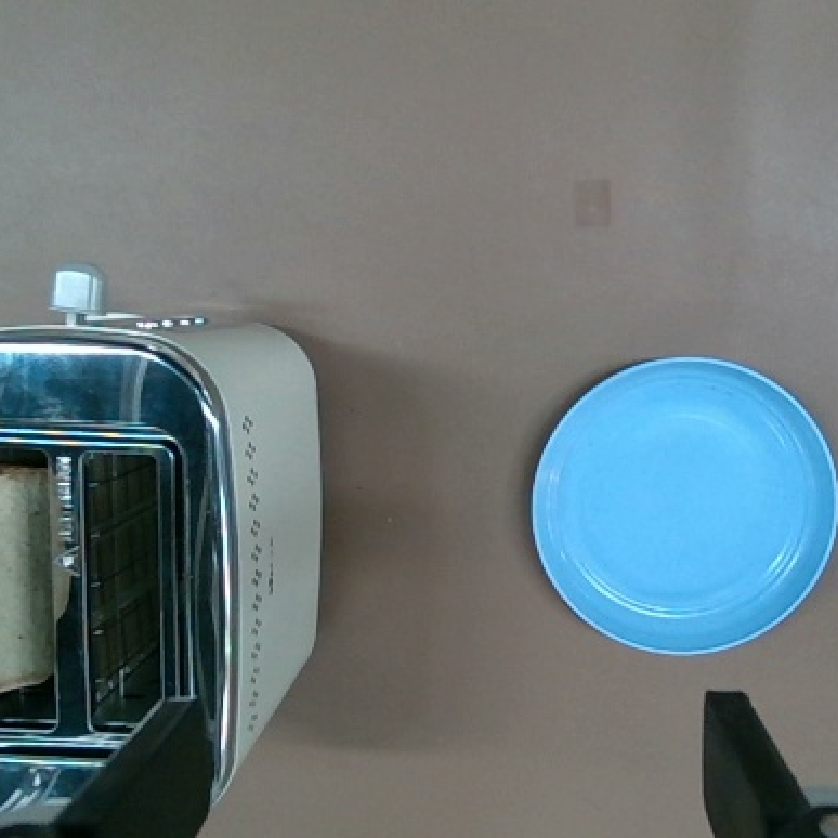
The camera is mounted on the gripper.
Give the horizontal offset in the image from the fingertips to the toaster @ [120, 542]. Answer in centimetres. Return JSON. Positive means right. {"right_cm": -18.2}
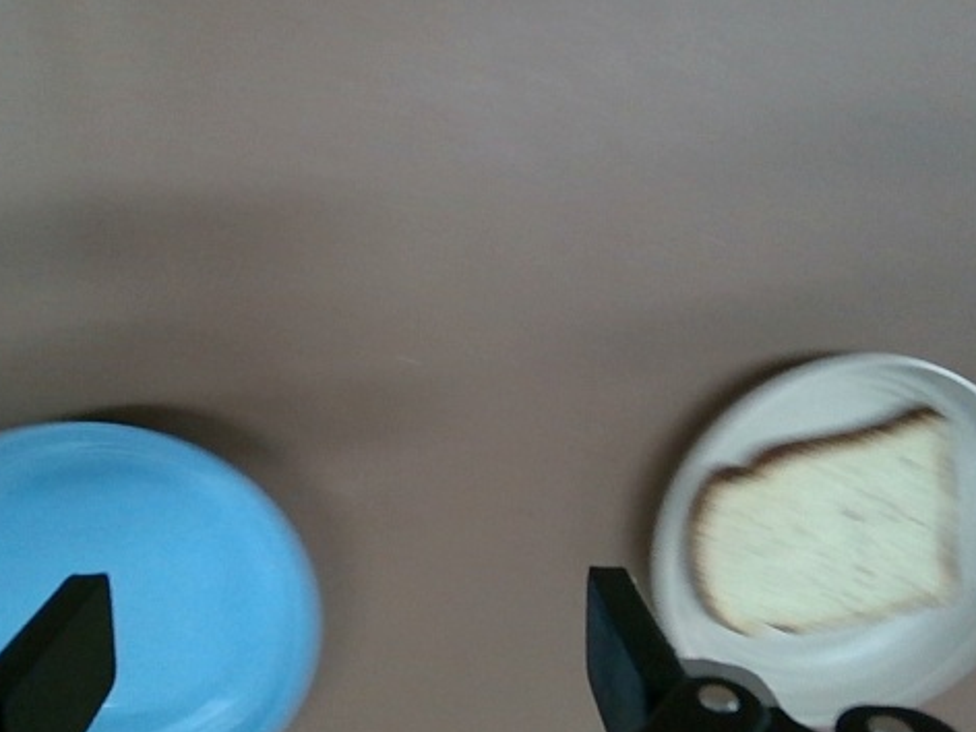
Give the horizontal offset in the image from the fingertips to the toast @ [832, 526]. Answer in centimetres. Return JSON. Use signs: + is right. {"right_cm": 22.9}
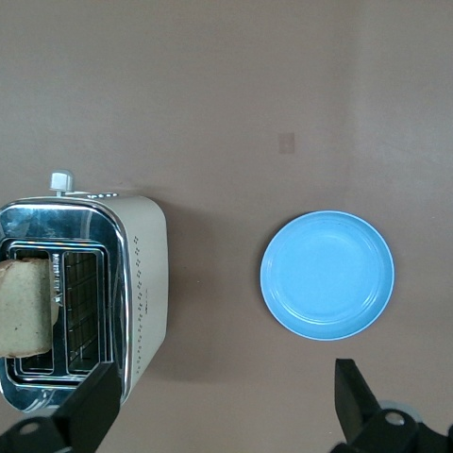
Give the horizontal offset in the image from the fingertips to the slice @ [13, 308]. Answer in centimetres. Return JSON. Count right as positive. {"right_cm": -22.8}
